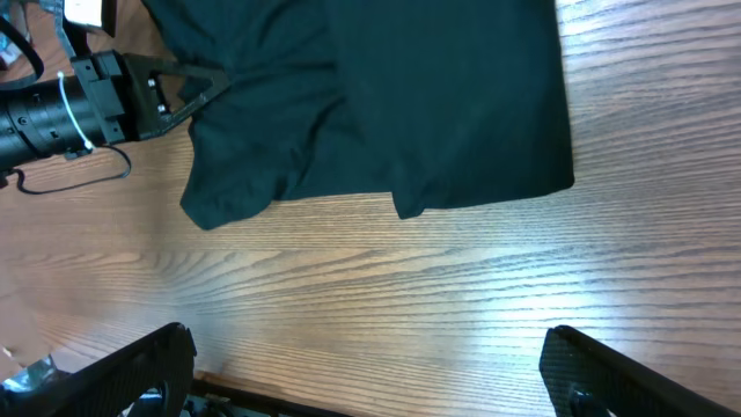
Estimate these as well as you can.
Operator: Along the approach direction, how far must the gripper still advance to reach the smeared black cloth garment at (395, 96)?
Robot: Roughly 21.0 centimeters.
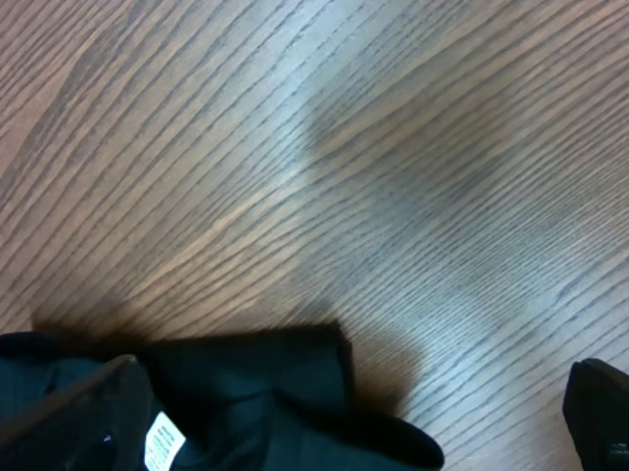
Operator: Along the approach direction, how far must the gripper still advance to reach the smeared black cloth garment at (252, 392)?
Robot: Roughly 15.6 centimeters.
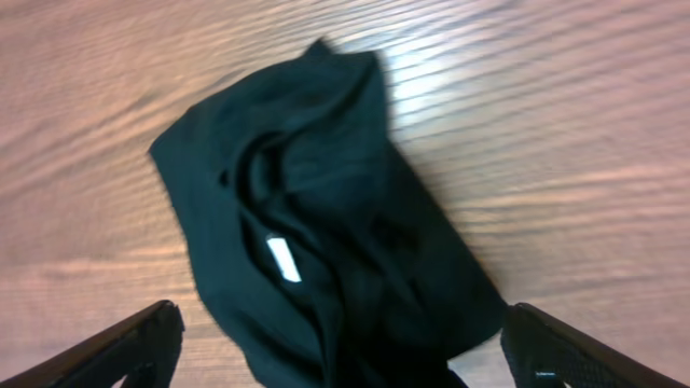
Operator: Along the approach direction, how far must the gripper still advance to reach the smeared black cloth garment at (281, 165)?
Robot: Roughly 16.1 centimeters.
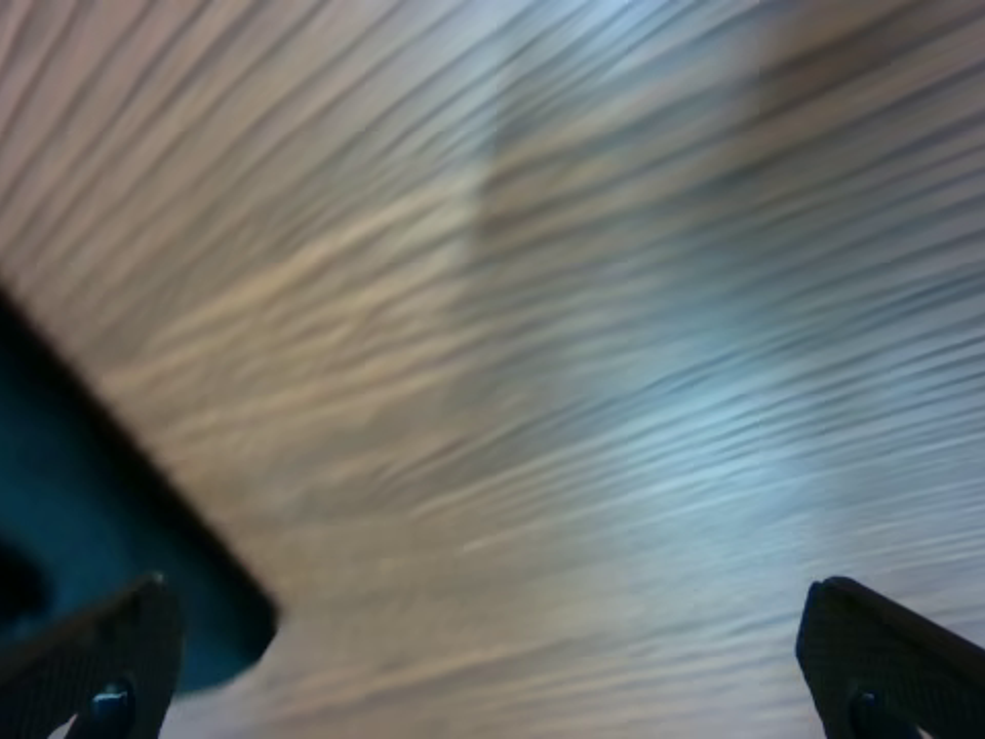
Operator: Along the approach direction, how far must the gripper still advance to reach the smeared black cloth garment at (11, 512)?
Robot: Roughly 14.1 centimeters.
